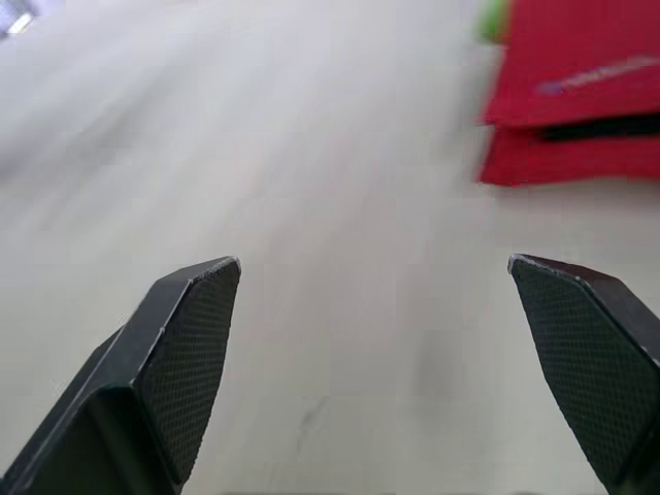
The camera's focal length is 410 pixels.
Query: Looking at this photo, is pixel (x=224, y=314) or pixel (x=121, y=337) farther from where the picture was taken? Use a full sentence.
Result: Of the pair pixel (x=224, y=314) and pixel (x=121, y=337), the one farther out is pixel (x=224, y=314).
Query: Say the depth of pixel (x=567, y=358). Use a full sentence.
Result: Pixel (x=567, y=358) lies at roughly 7.7 centimeters from the camera.
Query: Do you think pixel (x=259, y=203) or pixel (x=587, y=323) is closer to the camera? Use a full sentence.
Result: Measured from the camera, the closer of pixel (x=259, y=203) and pixel (x=587, y=323) is pixel (x=587, y=323).
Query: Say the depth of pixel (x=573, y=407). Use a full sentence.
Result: The depth of pixel (x=573, y=407) is 7.5 centimeters.
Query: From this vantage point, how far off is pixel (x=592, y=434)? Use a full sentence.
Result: Pixel (x=592, y=434) appears at a camera distance of 7.0 centimeters.
